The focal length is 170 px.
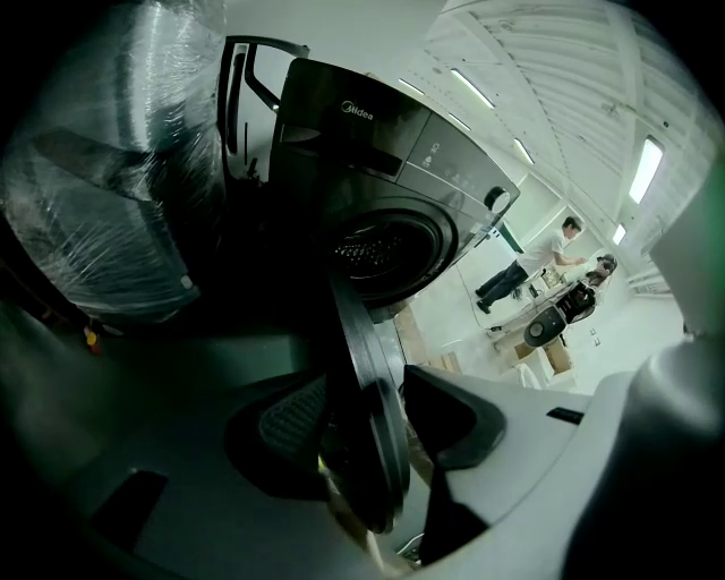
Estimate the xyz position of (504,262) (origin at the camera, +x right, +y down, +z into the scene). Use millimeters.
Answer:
(2601, -465, 2658)

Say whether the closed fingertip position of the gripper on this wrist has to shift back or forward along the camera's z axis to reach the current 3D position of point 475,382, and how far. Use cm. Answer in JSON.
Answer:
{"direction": "back", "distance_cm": 5.0}

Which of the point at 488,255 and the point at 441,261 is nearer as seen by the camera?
the point at 441,261

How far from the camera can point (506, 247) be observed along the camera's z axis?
9.064ft

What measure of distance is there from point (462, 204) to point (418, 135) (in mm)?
194

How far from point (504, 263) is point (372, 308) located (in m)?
3.257

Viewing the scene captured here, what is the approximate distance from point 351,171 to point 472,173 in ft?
0.796

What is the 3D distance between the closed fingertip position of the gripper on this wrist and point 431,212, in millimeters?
346

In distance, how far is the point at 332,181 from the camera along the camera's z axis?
0.254 meters

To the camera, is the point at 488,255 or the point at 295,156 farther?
the point at 488,255

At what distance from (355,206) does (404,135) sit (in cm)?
14.8

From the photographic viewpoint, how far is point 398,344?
0.927 meters

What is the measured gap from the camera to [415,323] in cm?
105.2

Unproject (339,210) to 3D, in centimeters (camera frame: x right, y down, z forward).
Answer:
(-4.8, -14.5, 30.3)

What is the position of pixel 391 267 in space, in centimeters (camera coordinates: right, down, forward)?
(10.3, -7.6, 66.3)

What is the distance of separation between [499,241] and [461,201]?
3.485 meters

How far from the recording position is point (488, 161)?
0.253 m

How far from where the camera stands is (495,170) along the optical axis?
0.272 m

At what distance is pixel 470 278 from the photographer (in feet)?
7.484

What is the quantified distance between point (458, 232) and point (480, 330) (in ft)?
6.344

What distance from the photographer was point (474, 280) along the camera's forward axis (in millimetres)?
2289

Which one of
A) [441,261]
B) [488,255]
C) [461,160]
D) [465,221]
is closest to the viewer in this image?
[461,160]

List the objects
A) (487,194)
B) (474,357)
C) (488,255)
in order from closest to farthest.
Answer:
(487,194) < (474,357) < (488,255)

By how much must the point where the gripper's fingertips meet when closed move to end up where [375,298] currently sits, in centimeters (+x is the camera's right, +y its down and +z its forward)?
(3.4, -0.8, 56.9)

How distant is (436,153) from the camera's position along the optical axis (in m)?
0.234

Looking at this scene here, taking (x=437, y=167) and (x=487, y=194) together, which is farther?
(x=487, y=194)

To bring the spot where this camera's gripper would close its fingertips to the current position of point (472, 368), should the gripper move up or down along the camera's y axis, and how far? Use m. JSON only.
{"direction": "down", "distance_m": 0.777}
